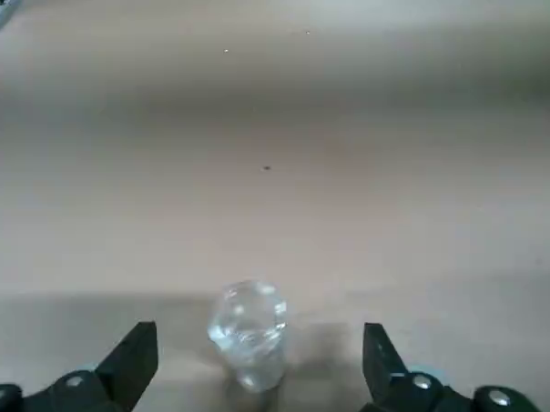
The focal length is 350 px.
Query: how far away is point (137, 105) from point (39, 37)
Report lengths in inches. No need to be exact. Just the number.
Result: 6
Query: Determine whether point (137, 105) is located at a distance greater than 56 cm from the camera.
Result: No
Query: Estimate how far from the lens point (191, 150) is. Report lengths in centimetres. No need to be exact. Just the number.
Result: 26
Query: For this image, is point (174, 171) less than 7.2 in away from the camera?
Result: No
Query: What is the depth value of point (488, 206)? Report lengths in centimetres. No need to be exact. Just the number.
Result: 22
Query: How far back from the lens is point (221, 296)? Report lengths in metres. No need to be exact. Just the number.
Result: 0.19
